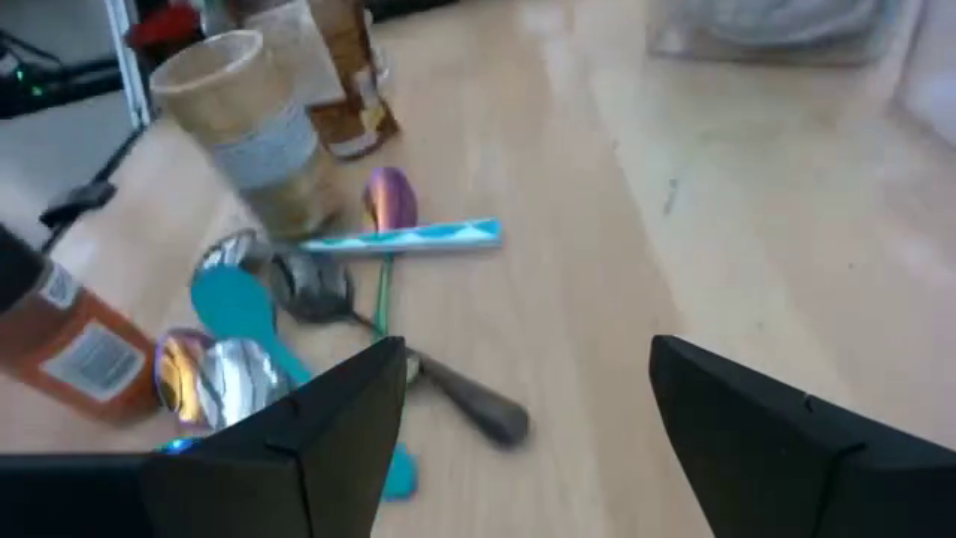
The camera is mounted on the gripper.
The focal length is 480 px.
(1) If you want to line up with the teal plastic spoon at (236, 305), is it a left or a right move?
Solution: left
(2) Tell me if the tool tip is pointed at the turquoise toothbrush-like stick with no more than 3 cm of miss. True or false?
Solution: false
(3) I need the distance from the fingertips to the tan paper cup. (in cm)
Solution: ~19.8 cm
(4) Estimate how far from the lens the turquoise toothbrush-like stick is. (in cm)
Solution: ~27.1 cm
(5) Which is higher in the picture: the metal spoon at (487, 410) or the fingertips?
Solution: the fingertips
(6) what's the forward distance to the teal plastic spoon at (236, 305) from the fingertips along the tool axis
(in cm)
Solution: ~14.1 cm
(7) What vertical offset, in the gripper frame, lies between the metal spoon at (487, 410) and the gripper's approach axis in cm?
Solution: down: 6.6 cm
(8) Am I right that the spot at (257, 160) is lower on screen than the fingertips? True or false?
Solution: false
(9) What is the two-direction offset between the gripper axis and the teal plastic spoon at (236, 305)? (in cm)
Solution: left: 14.3 cm, then down: 5.3 cm
